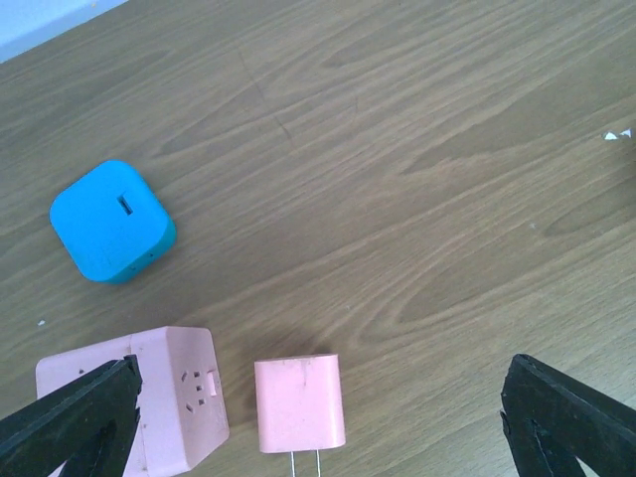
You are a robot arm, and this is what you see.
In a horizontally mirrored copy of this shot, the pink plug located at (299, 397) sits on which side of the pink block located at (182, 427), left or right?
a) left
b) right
a
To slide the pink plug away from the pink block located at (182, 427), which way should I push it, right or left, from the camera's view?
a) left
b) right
b
